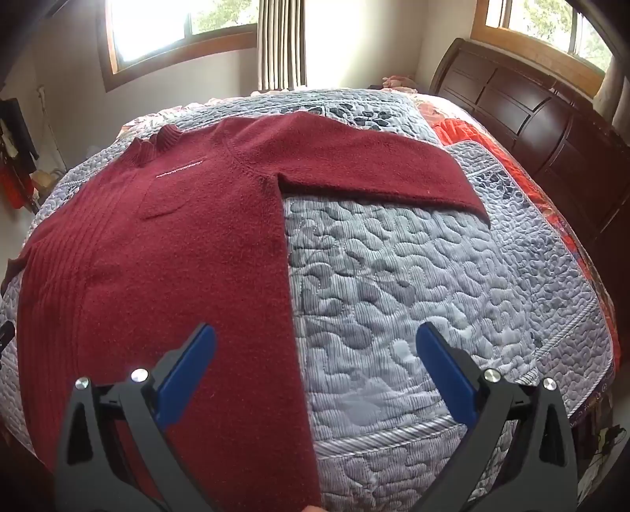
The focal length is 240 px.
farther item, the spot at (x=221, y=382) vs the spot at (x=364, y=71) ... the spot at (x=364, y=71)
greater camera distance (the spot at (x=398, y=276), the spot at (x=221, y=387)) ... the spot at (x=398, y=276)
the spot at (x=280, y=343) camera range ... 17.3 cm
